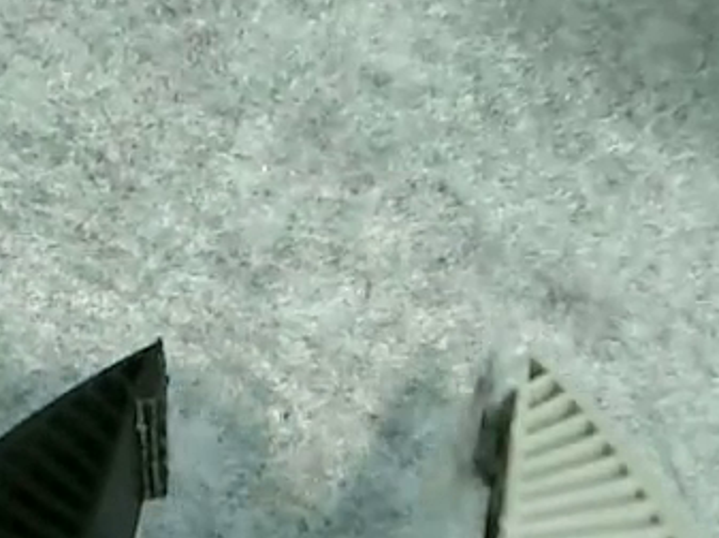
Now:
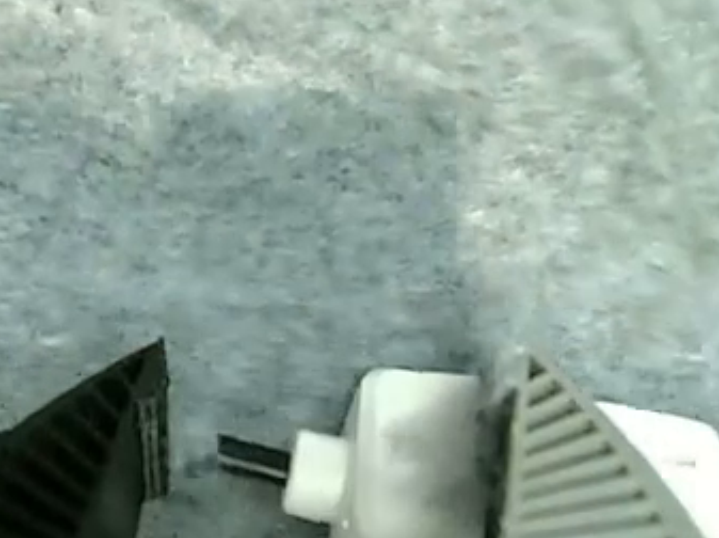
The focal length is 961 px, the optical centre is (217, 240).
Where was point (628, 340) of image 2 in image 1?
out of view
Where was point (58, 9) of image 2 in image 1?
[286, 415]
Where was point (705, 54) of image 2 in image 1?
out of view
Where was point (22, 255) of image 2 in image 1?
out of view
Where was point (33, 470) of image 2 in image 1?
on the gripper
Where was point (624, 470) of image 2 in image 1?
on the gripper
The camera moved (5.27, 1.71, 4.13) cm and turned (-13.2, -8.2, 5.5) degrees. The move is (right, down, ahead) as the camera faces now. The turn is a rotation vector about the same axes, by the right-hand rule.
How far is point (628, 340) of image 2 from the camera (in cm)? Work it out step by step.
Match in image 1: out of view, so can't triangulate
Depth by eye: about 13.0 cm
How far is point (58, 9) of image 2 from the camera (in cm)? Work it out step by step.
Match in image 1: (286, 415)
Lens distortion: small
Without the rotation = (286, 415) rotated by (13.2, 8.2, -5.5) degrees = (431, 179)
Parallax in x = 431 - 58 = 373 px
Pixels from centre = 431 - 217 = 214 px
Depth = (focal length * move right - pixels from centre * move ahead) / parallax = (961 * 5.27 - 214 * 4.13) / 373 = (5064.47 - 883.82) / 373 = 4180.65 / 373 = 11.2 cm
